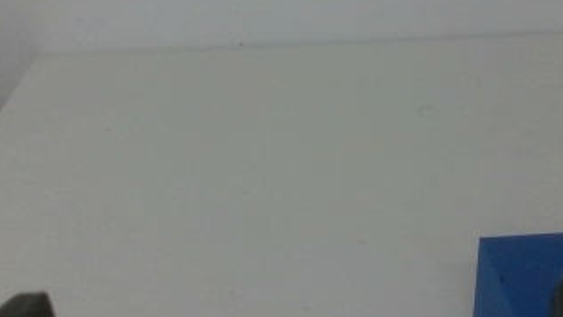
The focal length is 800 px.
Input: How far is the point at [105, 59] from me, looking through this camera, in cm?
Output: About 64.8 centimetres from the camera.
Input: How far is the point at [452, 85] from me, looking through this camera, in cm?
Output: About 56.3 centimetres from the camera.
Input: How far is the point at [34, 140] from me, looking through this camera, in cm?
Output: About 53.5 centimetres from the camera.
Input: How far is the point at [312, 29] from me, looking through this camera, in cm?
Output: About 63.6 centimetres from the camera.
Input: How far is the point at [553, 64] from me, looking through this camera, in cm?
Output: About 58.1 centimetres from the camera.
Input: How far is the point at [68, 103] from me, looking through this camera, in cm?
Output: About 58.0 centimetres from the camera.
